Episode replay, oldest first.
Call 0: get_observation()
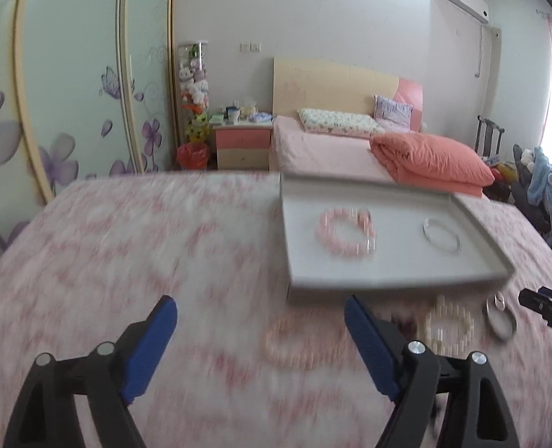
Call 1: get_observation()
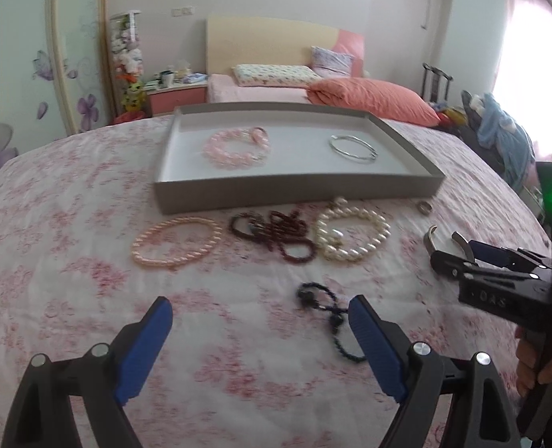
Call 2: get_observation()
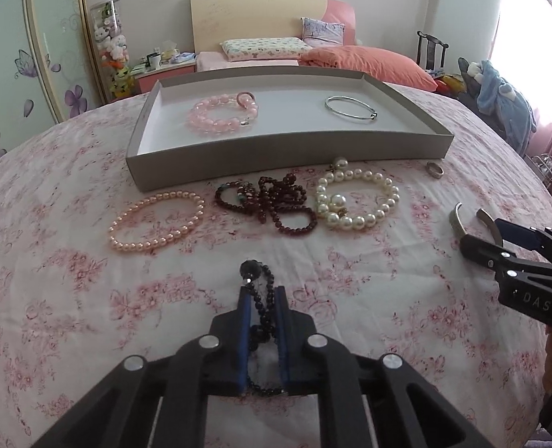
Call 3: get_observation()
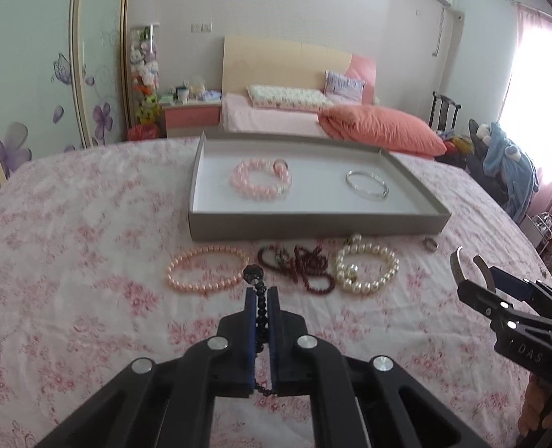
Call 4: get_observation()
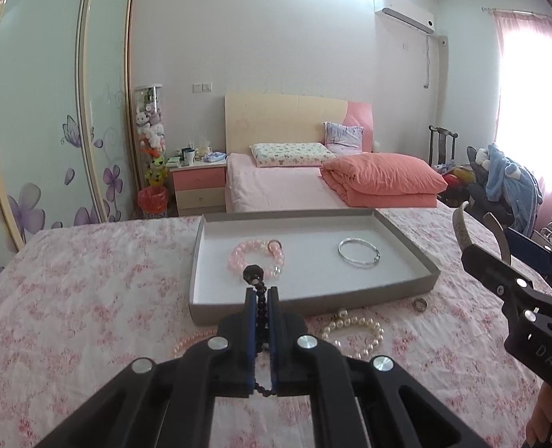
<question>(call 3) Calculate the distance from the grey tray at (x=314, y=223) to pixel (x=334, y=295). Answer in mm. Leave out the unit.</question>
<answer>70</answer>
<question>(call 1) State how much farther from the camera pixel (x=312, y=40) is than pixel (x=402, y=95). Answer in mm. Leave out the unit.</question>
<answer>606</answer>
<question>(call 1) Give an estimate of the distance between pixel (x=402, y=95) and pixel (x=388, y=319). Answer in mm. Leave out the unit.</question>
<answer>1424</answer>
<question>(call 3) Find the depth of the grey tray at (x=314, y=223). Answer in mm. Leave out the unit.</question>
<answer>231</answer>
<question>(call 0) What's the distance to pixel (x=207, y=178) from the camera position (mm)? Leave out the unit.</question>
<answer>405</answer>
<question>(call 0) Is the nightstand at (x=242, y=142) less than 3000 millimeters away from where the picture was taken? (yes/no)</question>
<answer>yes</answer>
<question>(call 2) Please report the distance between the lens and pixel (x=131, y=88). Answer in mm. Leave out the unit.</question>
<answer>1477</answer>
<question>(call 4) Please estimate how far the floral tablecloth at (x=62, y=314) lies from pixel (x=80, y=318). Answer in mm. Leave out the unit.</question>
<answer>35</answer>
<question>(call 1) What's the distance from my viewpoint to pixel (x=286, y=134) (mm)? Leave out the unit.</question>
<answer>335</answer>
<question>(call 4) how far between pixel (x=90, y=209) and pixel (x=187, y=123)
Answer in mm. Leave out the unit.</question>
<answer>1176</answer>
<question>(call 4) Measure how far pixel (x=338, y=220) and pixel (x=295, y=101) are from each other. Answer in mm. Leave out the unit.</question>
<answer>1964</answer>
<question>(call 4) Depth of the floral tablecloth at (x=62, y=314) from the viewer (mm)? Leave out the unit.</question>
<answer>213</answer>
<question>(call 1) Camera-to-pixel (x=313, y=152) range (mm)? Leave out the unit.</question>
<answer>304</answer>
